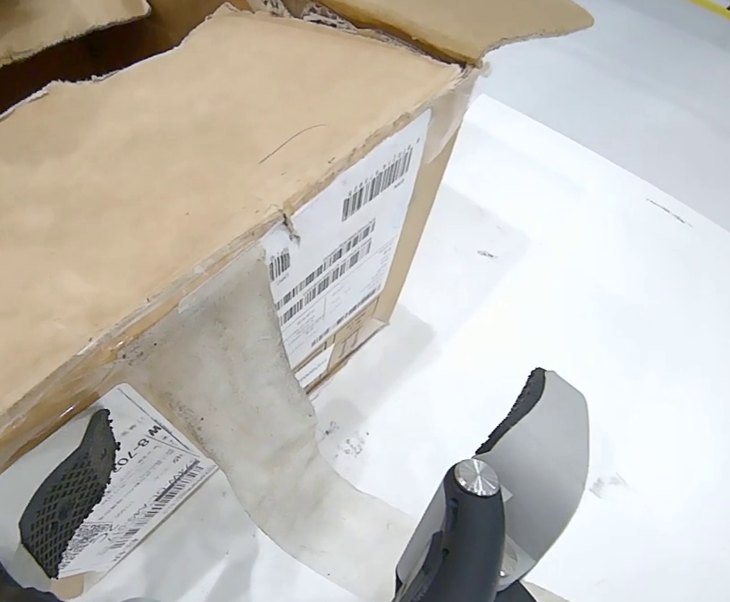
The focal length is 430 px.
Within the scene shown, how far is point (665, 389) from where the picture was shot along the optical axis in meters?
0.282

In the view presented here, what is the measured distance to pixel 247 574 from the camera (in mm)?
196

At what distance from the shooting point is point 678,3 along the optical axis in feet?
6.975

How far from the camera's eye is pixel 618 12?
2023 mm

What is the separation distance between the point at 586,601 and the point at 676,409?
0.126 metres

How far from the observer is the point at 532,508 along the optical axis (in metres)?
0.085

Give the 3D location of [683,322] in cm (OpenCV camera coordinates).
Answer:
(20.0, 1.5, 31.1)

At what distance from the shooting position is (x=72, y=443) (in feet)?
0.277

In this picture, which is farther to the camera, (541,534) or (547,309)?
(547,309)

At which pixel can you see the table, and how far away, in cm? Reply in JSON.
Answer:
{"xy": [625, 325], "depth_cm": 30.5}

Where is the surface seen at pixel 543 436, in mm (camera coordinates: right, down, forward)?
(34, 27, 91)

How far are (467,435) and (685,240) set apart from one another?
0.754 feet

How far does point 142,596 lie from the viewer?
0.599ft

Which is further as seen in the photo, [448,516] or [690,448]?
[690,448]

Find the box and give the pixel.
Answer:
(43, 249)

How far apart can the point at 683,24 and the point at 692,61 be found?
0.279m

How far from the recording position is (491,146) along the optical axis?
15.20 inches

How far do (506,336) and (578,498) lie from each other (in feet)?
0.687

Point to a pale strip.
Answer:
(255, 396)

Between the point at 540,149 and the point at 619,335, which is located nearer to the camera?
the point at 619,335
